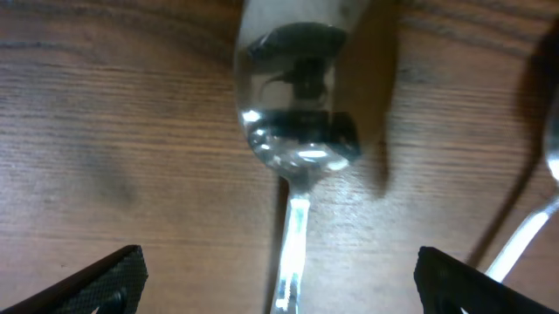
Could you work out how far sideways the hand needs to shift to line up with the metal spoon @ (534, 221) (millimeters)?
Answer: Looks like 108mm to the right.
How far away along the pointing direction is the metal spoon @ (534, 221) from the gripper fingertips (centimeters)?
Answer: 2.5cm from the fingertips.
